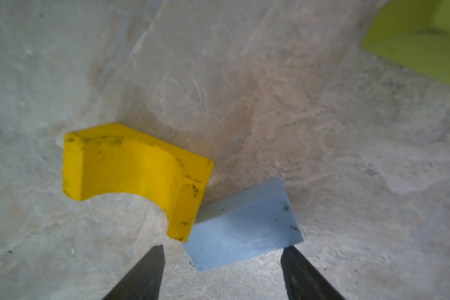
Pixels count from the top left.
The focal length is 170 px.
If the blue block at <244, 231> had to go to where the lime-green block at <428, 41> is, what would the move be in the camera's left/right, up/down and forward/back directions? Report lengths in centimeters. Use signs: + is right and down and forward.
[5.2, -6.9, -3.5]

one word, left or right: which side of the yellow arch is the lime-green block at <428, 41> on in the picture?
right

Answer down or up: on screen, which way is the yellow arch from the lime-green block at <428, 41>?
down

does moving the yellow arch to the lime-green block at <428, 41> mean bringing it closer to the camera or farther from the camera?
closer

